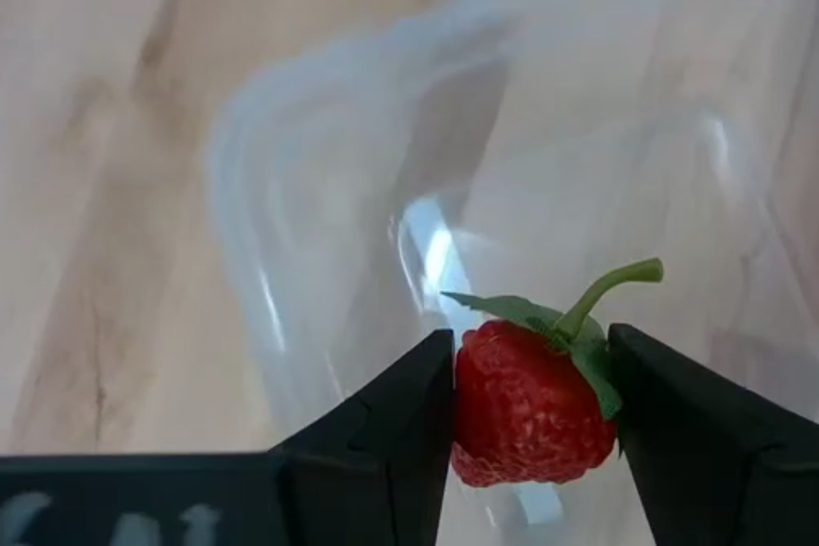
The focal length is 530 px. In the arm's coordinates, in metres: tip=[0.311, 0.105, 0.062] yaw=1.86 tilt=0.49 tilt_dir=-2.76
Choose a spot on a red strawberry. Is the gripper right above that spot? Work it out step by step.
Red strawberry: at (524, 413)
Going straight down, the gripper lands at: (530, 350)
Error right in the image ≈ -0.002 m
Error up in the image ≈ -0.010 m
Image right, in the arm's axes = (cos(yaw), sin(yaw)) = (cos(1.86), sin(1.86)) = (-0.285, 0.958)
Image up, in the arm's axes = (-sin(yaw), cos(yaw)) = (-0.958, -0.285)
Move = error right × image right + error up × image up = -0.002 × (-0.285, 0.958) + (-0.010) × (-0.958, -0.285) = (0.010, 0.001) m
New position = tip + move = (0.311, 0.105) + (0.010, 0.001) = (0.321, 0.106) m
Distance to move = √(0.010² + 0.001²) = 0.010 m
Lined up (within 0.02 m)? 0.010 < 0.02, so yes
